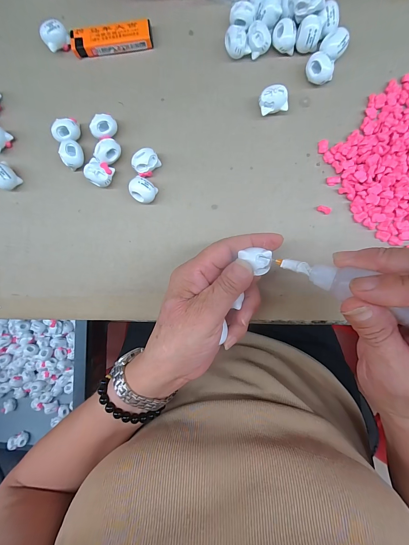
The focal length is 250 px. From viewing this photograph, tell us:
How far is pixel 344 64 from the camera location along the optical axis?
0.830 ft

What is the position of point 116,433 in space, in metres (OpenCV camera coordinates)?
(-0.079, 0.145, 0.227)

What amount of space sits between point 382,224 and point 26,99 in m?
0.388

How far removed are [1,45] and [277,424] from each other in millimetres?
484

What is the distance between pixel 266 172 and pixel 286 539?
280mm

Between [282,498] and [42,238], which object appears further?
[42,238]

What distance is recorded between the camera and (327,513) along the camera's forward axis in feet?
0.541

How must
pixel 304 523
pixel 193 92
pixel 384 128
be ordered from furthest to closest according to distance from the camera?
pixel 193 92
pixel 384 128
pixel 304 523

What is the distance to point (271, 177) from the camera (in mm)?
250

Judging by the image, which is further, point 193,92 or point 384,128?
point 193,92

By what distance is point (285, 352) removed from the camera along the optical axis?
12.82 inches

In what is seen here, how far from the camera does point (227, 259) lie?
0.198 metres

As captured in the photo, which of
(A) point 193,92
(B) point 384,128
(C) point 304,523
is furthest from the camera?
(A) point 193,92

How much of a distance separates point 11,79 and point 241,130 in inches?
10.09

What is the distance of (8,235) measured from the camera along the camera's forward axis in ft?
0.878

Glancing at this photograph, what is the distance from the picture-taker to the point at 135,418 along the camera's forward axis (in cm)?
21.8

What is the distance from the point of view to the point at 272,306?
25.9cm

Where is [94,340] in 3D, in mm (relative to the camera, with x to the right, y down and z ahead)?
(-183, 113, 418)

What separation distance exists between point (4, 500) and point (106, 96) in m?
0.400

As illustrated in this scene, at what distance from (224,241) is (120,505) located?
19.7 cm

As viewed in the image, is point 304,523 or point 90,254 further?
point 90,254

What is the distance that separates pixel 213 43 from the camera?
0.844 ft

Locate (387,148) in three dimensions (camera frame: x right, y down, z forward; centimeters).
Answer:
(16.8, -11.4, 23.1)
